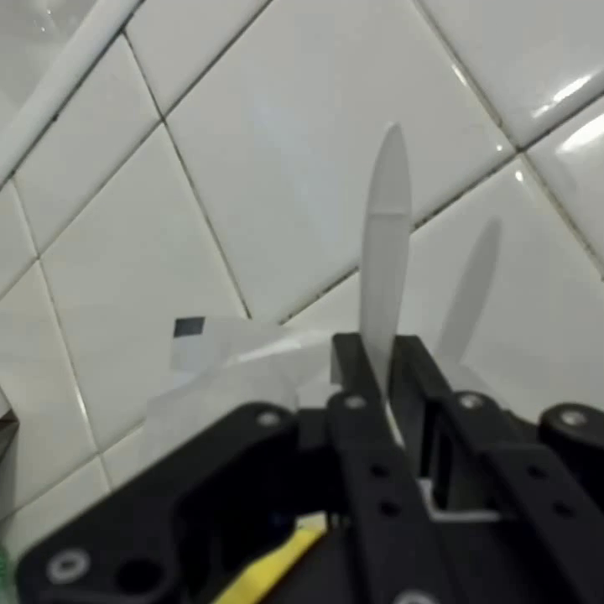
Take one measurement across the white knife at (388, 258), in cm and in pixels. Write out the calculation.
Real size ~ 1.2 cm
Opposite edges: (362, 256), (407, 261)
Apparent size = sqrt((407 - 362)**2 + (261 - 256)**2) = 45 px
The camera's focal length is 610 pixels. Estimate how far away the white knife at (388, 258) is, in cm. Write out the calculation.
Depth = focal length * real size / apparent size = 610 * 1.2 / 45 = 16.3 cm
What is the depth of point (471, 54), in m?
0.193
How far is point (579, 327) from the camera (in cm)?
17.2
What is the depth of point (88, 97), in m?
0.315
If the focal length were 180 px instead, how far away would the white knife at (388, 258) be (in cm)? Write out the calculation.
Depth = focal length * real size / apparent size = 180 * 1.2 / 45 = 4.8 cm
